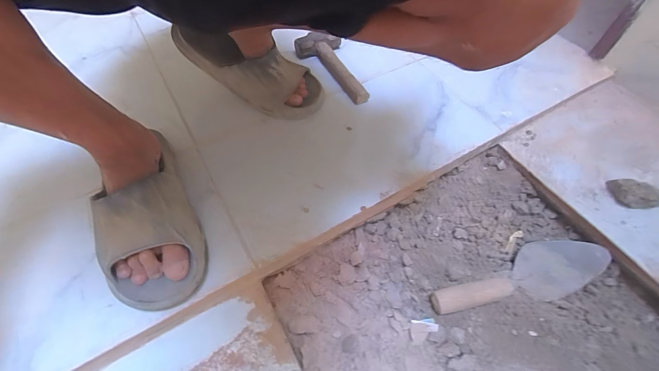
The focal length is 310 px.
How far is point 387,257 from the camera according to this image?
493mm

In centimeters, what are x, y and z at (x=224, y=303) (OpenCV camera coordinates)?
(-14.8, 16.6, 43.0)

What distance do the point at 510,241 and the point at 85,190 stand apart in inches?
27.76

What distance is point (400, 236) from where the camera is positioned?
0.506 m

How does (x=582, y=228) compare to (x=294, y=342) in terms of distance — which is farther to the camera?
(x=582, y=228)

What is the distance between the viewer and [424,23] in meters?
0.275

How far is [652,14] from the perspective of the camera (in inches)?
29.41

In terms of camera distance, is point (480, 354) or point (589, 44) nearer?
point (480, 354)

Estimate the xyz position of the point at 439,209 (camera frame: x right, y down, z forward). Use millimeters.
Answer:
(196, 42, 545)

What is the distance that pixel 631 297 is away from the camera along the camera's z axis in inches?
18.78

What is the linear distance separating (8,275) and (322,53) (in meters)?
0.635

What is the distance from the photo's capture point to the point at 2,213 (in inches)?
18.33

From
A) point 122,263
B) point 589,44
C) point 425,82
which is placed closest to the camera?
point 122,263

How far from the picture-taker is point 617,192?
0.513m

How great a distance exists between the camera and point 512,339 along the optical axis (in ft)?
1.428

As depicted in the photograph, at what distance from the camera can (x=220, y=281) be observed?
42.0 cm

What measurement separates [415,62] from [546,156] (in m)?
0.324

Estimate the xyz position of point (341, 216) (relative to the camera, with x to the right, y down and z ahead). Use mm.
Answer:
(19, 48, 474)

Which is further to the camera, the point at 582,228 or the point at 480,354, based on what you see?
the point at 582,228

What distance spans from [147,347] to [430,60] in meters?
0.722

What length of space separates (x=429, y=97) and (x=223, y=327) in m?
0.553

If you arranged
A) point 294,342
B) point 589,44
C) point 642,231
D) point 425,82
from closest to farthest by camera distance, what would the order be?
point 294,342
point 642,231
point 425,82
point 589,44

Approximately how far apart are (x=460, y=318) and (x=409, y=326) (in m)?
0.077
